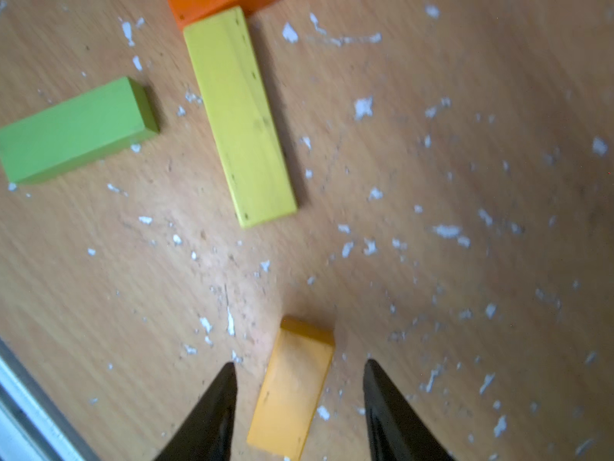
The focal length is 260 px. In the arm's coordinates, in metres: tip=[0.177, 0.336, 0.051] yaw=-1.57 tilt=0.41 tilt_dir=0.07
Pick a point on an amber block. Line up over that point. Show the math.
Amber block: at (291, 387)
Spot straight below the gripper: (295, 338)
Offset right in the picture ≈ -0.002 m
Offset up in the picture ≈ -0.023 m
Picture right, in the arm's axes = (cos(yaw), sin(yaw)) = (cos(-1.57), sin(-1.57)) = (0.001, -1.000)
Picture up, in the arm's axes = (-sin(yaw), cos(yaw)) = (1.000, 0.001)
Move = offset right * picture right + offset up * picture up = -0.002 * (0.001, -1.000) + (-0.023) * (1.000, 0.001) = (-0.023, 0.002) m
Target = tip + move = (0.177, 0.336) + (-0.023, 0.002) = (0.154, 0.338) m
Length of the move = sqrt((-0.023)^2 + 0.002^2) = 0.023 m
Lined up before moving (within 0.02 m)? 0.023 >= 0.02, so no
